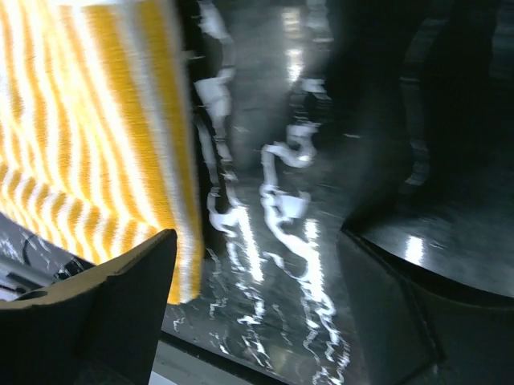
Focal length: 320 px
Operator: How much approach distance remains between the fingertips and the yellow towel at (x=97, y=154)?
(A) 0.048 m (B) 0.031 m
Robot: (B) 0.031 m
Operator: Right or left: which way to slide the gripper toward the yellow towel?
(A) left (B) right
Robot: (A) left
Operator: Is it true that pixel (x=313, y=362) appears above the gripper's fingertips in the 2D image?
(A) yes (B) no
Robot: (B) no
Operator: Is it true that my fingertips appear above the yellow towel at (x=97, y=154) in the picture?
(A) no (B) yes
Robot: (A) no
